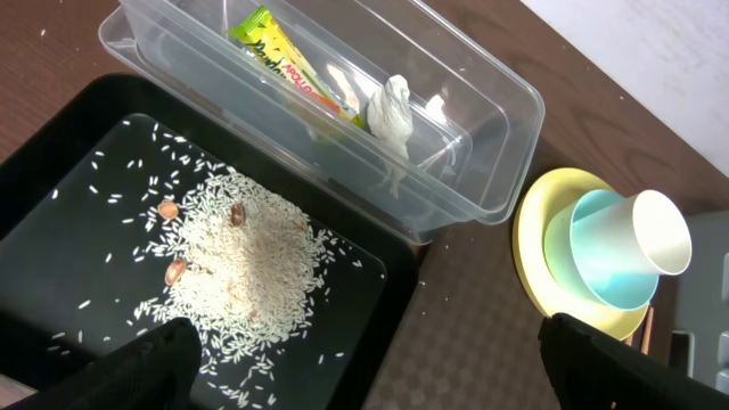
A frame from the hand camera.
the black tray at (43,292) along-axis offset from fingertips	5 inches
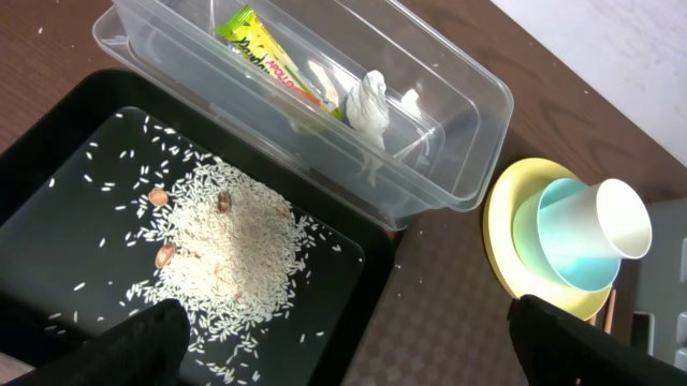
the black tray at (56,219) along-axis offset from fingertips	6 inches
